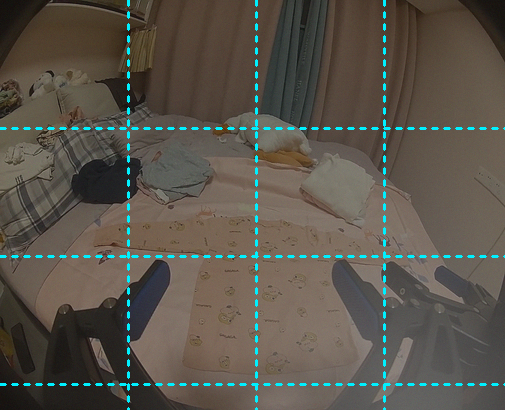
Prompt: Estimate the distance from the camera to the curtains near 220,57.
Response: 108 centimeters

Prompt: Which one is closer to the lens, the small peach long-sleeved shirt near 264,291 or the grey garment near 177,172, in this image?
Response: the small peach long-sleeved shirt

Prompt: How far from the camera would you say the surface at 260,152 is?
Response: 89 centimeters

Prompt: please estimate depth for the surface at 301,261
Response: 50 centimeters

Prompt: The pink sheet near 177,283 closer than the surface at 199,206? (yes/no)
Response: yes

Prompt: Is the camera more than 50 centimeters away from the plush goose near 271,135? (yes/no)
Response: yes

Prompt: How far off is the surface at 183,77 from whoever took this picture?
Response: 114 centimeters

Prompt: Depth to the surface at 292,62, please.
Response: 108 centimeters

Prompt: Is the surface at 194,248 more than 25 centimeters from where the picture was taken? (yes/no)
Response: yes

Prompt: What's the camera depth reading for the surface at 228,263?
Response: 46 centimeters

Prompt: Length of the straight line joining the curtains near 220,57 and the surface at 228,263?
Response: 140 centimeters

